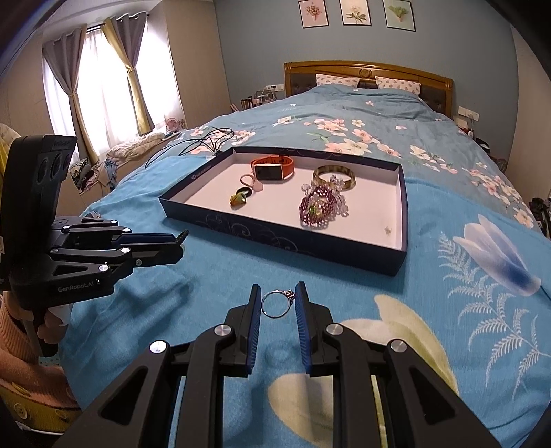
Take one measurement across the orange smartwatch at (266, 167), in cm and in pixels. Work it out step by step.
True size ≈ 6.3 cm
Edges: (251, 168), (294, 167)
Size in pixels = √((294 − 251)² + (168 − 167)²) = 43 px
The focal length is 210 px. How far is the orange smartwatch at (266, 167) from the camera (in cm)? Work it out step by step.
Depth = focal length × true size / size in pixels = 210 × 6.3 / 43 = 30.8 cm
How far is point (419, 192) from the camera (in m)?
0.245
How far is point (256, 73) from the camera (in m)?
2.054
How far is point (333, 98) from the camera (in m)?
1.404
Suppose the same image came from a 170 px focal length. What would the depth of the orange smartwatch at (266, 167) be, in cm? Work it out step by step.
Depth = focal length × true size / size in pixels = 170 × 6.3 / 43 = 24.9 cm
